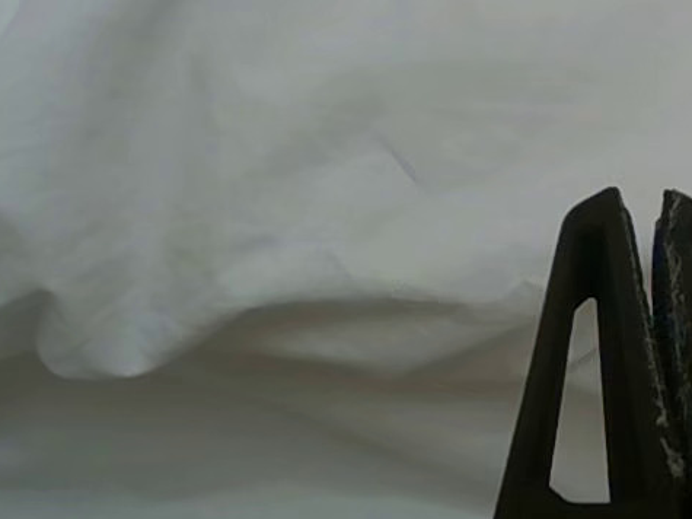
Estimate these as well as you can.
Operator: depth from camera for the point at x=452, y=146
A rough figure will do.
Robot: about 252 mm
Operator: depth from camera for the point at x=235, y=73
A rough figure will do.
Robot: about 264 mm
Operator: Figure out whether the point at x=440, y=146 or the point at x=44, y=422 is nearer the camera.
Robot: the point at x=440, y=146
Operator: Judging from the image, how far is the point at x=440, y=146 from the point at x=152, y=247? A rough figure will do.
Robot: about 84 mm
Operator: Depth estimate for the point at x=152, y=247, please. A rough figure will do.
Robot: about 277 mm
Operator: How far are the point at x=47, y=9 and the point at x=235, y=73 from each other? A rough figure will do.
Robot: about 53 mm
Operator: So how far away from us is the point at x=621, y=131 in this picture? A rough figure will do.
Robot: about 246 mm
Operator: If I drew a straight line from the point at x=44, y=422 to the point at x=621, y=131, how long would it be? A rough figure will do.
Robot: about 305 mm
